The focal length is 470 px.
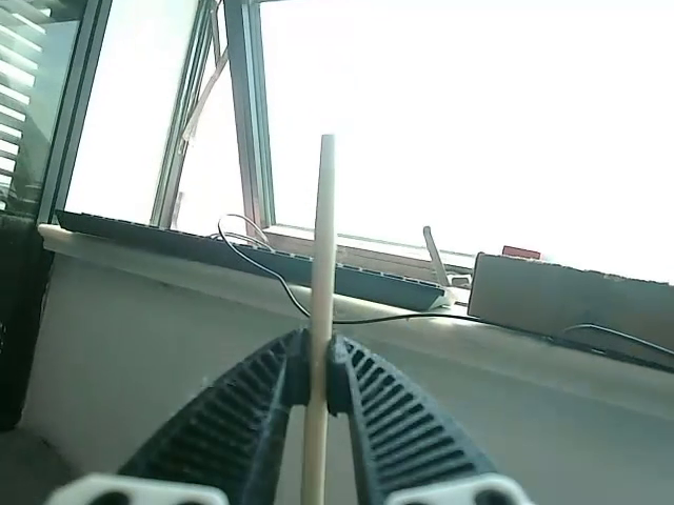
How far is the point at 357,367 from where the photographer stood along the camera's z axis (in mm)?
112

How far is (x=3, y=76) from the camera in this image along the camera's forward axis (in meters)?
0.561

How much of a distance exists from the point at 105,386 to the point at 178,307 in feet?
0.497

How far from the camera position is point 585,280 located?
33.5cm

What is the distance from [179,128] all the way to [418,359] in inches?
22.82

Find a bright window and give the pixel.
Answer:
(474, 126)

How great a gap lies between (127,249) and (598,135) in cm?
63.5

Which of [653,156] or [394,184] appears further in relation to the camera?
[394,184]

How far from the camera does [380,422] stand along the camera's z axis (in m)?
0.093

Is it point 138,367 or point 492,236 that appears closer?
point 138,367

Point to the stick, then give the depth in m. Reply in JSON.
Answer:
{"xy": [324, 233], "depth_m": 0.125}

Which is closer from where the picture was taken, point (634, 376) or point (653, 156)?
point (634, 376)

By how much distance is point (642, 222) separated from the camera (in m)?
0.644

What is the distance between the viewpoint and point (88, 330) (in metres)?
0.605

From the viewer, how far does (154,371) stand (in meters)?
0.547

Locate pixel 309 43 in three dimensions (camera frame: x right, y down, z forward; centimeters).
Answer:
(-7.1, -37.9, 86.0)

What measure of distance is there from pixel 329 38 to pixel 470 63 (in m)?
0.260

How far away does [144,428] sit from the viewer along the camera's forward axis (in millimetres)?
546

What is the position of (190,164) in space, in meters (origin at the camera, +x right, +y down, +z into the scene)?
(-0.277, -0.154, 0.830)
